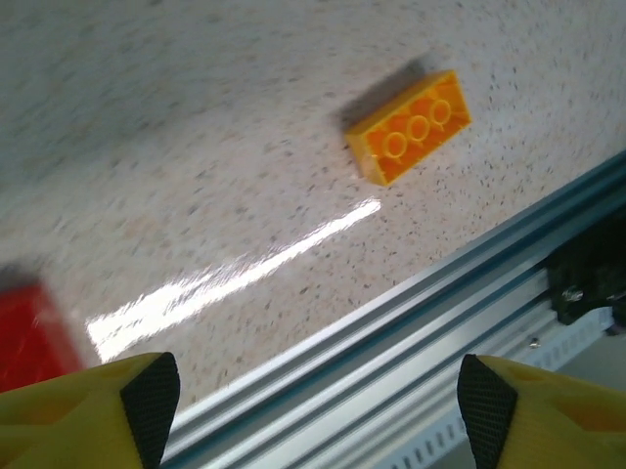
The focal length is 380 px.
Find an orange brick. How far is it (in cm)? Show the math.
Position in the image: (410, 128)
Edge pixels: (356, 164), (462, 91)
Span in the image = sqrt((462 - 356)**2 + (164 - 91)**2) = 129 px
Physical span ~ 6.8 cm
Distance from the camera = focal length * physical span / span in the image = 380 * 6.8 / 129 = 20.0 cm
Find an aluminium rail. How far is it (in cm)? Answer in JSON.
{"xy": [440, 323], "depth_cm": 27.4}
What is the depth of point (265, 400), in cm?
24.0
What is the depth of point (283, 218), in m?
0.205
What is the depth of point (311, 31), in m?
0.185
